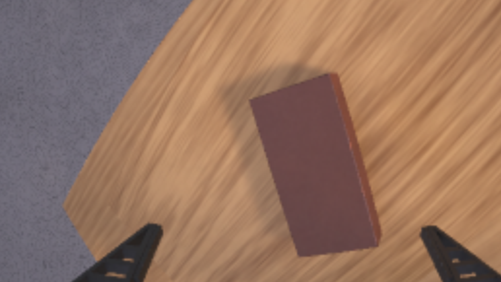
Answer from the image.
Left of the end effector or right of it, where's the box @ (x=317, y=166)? Should be right.
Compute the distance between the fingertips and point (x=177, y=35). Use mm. Roughly 248 millimeters.
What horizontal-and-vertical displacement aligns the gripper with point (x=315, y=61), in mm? Go 22 millimeters right and 32 millimeters up.
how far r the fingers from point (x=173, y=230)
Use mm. About 267 millimeters straight-line.
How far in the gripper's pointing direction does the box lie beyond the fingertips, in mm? Close to 119 millimeters.
